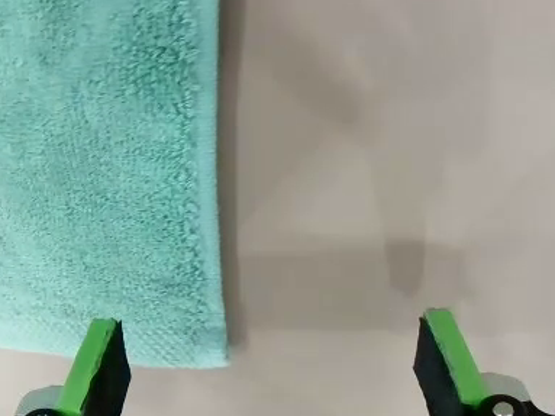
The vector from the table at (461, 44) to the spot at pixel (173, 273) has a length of 4 inches.
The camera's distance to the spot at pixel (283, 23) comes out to 5 inches.
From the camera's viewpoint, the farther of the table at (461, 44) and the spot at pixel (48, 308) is the spot at pixel (48, 308).
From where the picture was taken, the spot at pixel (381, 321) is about 6 inches away.
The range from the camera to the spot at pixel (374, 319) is 6 inches.
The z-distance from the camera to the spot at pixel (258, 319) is 7 inches.
